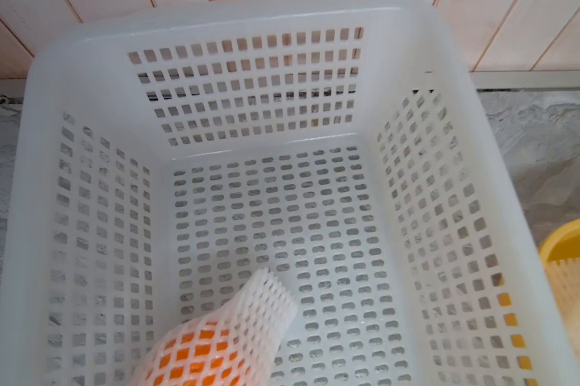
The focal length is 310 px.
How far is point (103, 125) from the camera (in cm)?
22.2
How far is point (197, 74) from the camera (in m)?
0.215
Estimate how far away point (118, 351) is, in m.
0.202
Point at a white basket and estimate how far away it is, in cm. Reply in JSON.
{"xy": [242, 136], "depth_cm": 27.5}
